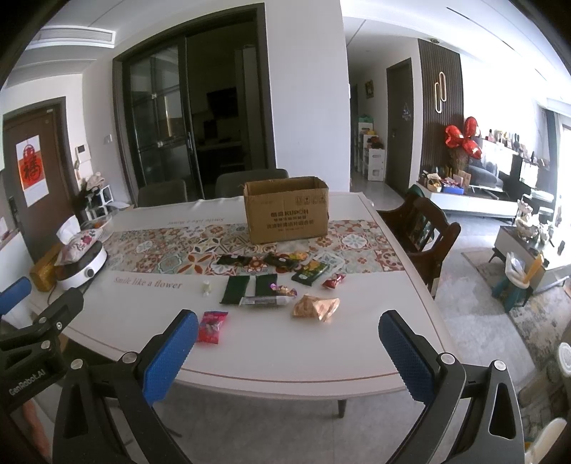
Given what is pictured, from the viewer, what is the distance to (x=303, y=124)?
148.7 centimetres

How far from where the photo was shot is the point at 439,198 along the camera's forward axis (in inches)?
80.80

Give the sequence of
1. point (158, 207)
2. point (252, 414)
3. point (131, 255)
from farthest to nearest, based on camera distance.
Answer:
point (158, 207), point (252, 414), point (131, 255)

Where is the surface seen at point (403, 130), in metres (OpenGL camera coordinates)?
(1.707, 1.731, -2.641)

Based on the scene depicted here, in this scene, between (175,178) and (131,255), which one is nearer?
(131,255)

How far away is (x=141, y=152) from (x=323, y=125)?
5.742 ft

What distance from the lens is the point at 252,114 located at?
1592 mm

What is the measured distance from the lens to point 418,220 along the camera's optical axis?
0.81 m

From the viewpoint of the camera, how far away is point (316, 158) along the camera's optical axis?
1631mm

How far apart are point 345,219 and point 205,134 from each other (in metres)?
1.67

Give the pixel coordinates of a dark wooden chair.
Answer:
(424, 232)

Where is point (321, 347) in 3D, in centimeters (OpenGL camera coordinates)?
(5.6, -17.4, -34.8)

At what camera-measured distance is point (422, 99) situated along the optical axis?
1816 mm

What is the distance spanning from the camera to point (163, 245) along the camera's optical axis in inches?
26.89

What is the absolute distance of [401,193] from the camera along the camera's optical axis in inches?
119.06

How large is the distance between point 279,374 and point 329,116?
1.68 metres

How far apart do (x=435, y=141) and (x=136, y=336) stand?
10.154ft

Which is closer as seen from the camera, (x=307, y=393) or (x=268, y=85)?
(x=307, y=393)
